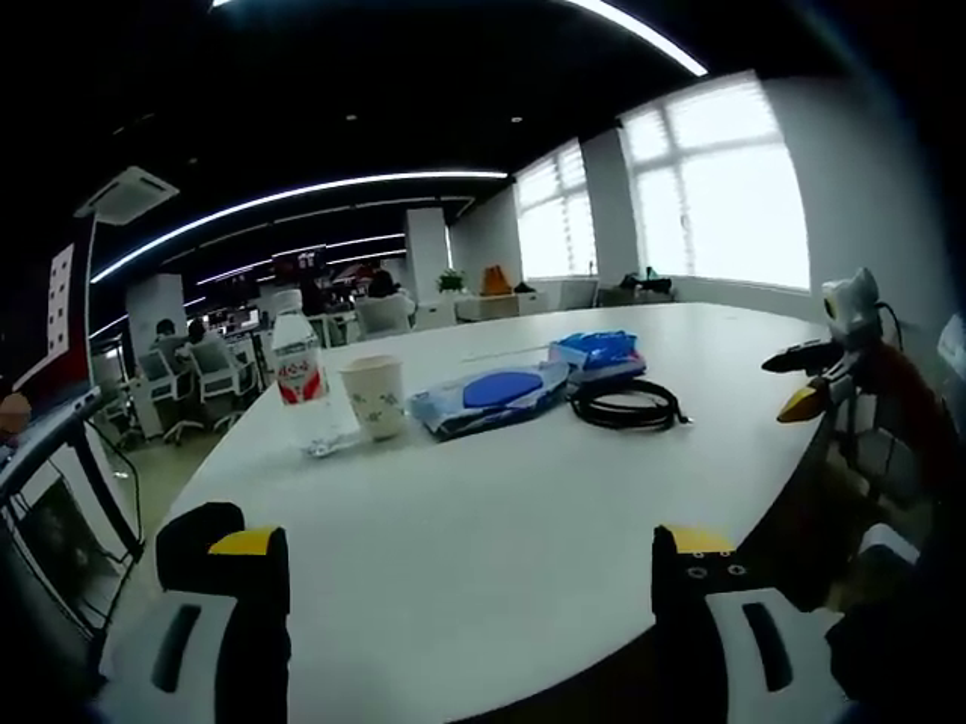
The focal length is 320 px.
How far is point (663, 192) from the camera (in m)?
2.27
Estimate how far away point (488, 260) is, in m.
5.65
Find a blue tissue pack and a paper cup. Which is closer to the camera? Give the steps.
Blue tissue pack: at (507, 395), depth: about 38.1 cm
Paper cup: at (373, 377), depth: about 31.7 cm
Compare the depths: 31.7 < 38.1
Closer to the camera: paper cup
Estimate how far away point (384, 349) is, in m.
0.92
